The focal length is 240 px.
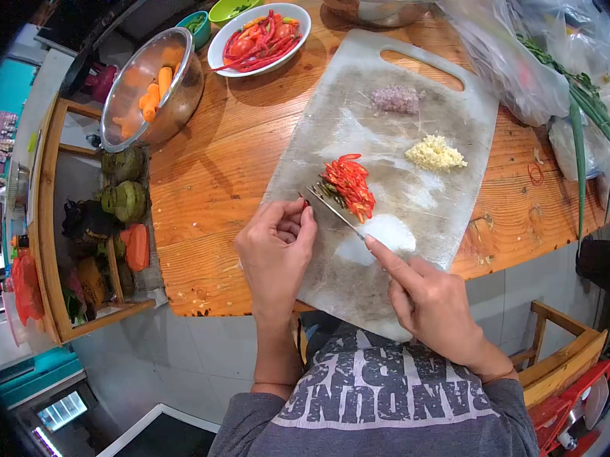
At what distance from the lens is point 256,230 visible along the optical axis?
21.2 centimetres

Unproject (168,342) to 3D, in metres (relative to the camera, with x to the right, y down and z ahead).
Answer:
(-0.888, 0.724, 1.185)

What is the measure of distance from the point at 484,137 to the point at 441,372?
29.8 centimetres

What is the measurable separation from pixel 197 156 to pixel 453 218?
362 mm

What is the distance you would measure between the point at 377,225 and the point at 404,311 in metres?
0.102

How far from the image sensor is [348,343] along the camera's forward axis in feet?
1.106

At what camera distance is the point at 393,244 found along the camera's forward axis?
0.835ft

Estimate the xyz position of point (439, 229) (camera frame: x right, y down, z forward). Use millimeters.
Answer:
(158, 1, 245)

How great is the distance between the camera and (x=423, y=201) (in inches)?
9.76

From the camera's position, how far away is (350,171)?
255 mm

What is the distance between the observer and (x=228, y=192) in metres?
0.309

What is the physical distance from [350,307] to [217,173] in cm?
25.3

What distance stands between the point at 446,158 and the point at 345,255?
0.166 metres

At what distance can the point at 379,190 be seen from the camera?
26.0cm

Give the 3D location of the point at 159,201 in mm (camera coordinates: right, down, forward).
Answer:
(-243, -45, 336)

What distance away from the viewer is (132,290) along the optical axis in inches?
48.05

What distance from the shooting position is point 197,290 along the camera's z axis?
32.5cm

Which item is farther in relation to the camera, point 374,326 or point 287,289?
point 374,326

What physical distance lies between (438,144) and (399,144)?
0.048 m
